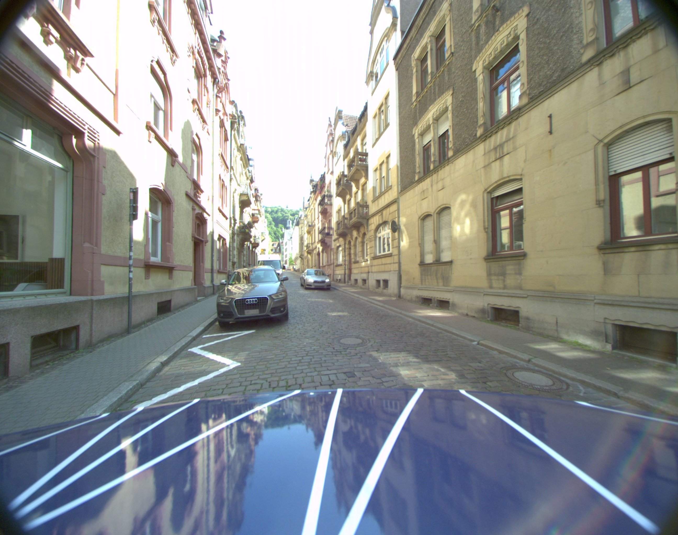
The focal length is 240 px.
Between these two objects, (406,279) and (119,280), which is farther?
(406,279)

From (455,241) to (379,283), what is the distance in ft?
21.0

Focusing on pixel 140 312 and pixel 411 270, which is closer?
pixel 140 312

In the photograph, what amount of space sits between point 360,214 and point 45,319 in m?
15.5

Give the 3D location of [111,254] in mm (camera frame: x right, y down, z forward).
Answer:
(-4881, -340, 5072)

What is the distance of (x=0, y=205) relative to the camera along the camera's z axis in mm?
5031

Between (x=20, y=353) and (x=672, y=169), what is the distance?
31.6ft

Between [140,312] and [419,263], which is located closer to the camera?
[140,312]

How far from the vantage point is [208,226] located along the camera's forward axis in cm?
1200

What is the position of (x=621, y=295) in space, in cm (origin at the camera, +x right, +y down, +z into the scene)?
(466, 42, 395)

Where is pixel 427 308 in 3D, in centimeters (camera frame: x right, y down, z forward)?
(332, 147, 904)

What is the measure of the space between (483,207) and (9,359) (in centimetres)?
944

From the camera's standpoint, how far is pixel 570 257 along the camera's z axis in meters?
4.65

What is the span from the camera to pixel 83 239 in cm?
440

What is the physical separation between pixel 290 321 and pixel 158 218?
5312 millimetres

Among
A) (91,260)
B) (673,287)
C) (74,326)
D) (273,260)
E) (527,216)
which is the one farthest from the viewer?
(273,260)

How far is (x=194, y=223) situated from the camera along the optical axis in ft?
31.9

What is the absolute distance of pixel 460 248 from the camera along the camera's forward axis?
7473mm

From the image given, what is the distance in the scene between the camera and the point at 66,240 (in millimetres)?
4284

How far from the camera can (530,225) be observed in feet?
17.6

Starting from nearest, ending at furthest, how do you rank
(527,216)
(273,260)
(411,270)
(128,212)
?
(128,212), (527,216), (411,270), (273,260)

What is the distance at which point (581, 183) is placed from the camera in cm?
450

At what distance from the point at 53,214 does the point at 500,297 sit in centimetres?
1067
